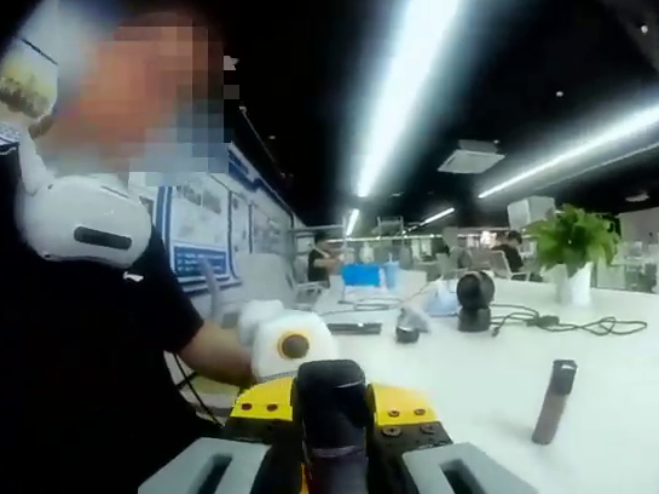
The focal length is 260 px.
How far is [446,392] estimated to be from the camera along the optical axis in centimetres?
26.2

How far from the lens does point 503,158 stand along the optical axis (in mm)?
3257

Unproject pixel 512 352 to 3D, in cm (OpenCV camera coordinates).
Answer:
(31.6, 18.1, 33.3)

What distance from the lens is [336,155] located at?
12.729 ft

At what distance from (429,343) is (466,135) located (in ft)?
11.574

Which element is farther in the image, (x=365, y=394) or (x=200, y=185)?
(x=200, y=185)

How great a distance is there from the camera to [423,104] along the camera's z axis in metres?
2.506

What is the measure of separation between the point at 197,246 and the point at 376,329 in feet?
6.470

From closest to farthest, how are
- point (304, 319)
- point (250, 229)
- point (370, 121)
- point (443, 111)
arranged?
point (304, 319), point (443, 111), point (370, 121), point (250, 229)

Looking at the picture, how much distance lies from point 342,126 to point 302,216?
2.901 meters

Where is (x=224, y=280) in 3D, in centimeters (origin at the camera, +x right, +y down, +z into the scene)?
(-111.6, 34.1, 253.3)

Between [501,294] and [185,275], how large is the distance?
2.117 metres

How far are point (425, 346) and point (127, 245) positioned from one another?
1.705 feet

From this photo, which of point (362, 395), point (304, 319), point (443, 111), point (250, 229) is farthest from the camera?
point (250, 229)

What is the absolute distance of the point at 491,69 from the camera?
5.466 ft

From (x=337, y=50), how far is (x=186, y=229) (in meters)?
2.019

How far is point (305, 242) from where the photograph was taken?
5625mm

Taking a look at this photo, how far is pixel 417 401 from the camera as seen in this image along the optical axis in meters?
0.080

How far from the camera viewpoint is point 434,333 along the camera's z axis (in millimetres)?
519

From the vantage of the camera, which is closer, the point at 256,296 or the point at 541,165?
the point at 256,296

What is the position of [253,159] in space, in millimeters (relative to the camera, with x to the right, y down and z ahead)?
(-1134, -1303, 3522)

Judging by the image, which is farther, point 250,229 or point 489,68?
point 250,229

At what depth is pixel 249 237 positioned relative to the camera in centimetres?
335.6
